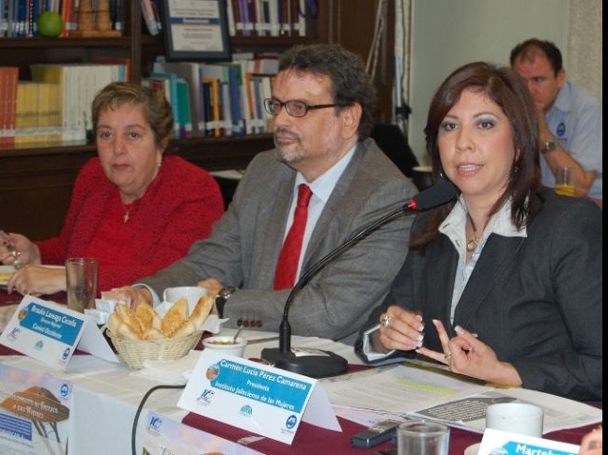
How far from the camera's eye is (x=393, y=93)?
5.69 meters

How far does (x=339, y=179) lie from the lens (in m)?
2.73

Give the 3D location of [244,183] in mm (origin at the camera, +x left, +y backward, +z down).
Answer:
(176, -2956, -132)

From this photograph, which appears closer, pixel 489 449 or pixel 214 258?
pixel 489 449

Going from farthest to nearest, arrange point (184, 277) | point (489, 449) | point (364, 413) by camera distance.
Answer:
point (184, 277)
point (364, 413)
point (489, 449)

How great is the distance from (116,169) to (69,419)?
1.36m

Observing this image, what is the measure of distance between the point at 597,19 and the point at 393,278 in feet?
10.2

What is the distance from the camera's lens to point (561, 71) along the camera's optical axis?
4.73 metres

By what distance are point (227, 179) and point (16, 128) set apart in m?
0.98

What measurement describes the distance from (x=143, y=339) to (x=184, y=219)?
1129 millimetres

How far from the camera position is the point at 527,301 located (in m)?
2.11

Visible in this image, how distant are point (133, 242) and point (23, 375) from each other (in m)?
1.13

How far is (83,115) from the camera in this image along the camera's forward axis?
465cm

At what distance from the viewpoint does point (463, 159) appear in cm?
219

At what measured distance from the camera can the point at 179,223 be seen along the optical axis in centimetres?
312

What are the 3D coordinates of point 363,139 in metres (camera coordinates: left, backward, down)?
(-0.17, -2.84, -0.25)

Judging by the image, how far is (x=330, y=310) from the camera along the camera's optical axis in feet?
7.99

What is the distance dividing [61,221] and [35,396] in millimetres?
2621

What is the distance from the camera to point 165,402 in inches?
71.5

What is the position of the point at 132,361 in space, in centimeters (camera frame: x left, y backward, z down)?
(36, -205, 28)

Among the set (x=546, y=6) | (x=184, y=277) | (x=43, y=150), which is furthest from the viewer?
(x=546, y=6)

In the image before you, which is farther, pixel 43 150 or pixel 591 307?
pixel 43 150

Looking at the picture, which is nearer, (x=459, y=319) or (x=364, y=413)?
(x=364, y=413)
